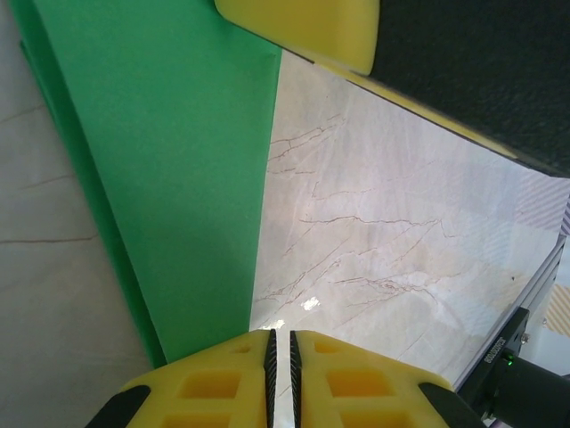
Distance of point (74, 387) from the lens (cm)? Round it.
It's roughly 7 cm from the lens.
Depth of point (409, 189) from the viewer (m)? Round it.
0.15 m or so.
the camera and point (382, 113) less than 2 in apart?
no
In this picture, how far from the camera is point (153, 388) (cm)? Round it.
6 cm, roughly.
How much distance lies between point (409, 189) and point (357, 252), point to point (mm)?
That's roughly 39 mm.
